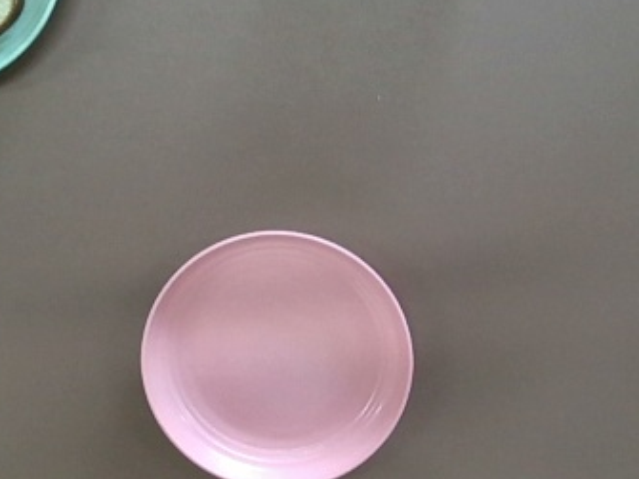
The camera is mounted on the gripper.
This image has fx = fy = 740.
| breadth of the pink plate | 19.8 cm. |
